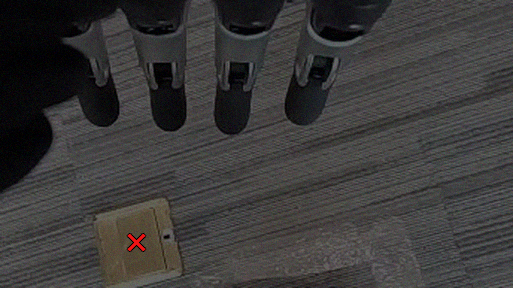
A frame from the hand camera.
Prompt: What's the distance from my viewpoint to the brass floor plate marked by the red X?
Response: I'd say 62.5 centimetres.

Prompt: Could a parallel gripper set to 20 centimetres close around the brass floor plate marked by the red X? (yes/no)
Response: Yes.

